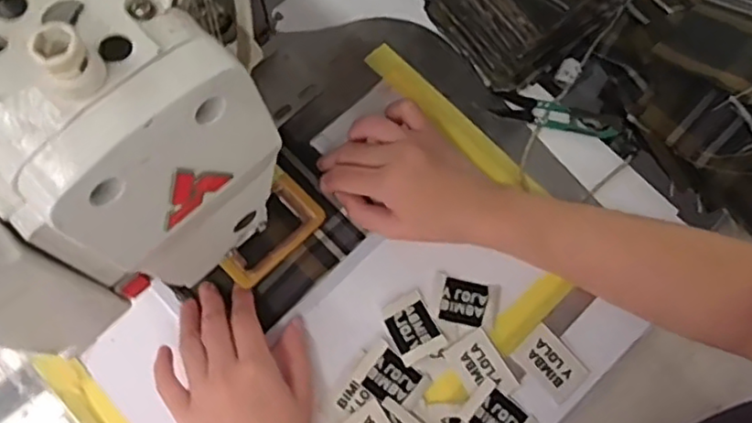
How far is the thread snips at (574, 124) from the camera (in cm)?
51.9
